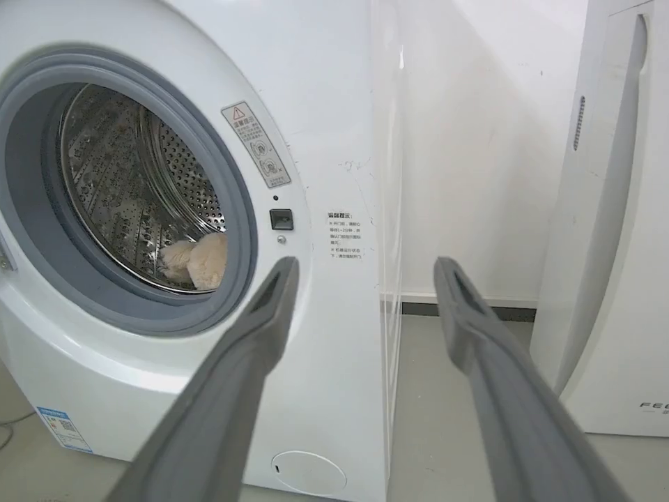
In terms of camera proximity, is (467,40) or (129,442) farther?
(467,40)

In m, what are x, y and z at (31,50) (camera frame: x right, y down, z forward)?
(-0.296, -0.195, 0.340)

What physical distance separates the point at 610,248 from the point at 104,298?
0.713m

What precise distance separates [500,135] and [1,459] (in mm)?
1208

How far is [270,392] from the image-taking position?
1.458 feet

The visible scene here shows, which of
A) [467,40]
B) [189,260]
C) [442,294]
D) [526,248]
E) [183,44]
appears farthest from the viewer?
[526,248]

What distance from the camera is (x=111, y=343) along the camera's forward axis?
510 mm

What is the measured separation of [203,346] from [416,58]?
0.667 meters

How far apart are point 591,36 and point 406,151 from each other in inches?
15.69

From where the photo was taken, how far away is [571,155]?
1.718 feet

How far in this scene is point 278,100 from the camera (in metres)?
0.284

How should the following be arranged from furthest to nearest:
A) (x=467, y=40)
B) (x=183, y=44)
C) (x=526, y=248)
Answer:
(x=526, y=248), (x=467, y=40), (x=183, y=44)

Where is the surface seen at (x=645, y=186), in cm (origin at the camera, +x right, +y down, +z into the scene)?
(37.1, -7.7, 37.5)

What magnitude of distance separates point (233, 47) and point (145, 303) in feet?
1.283

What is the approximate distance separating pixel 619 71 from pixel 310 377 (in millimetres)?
524

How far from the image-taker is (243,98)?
30.7cm

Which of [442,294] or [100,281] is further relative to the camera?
[100,281]

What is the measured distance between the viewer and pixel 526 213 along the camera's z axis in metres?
0.768

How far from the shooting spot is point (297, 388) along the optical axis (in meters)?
0.429

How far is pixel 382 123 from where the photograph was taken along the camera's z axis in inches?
12.32

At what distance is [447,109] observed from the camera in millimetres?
722

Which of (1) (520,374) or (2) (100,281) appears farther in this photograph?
(2) (100,281)

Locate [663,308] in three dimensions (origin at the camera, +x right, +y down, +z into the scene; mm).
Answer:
(453, 80, 430)
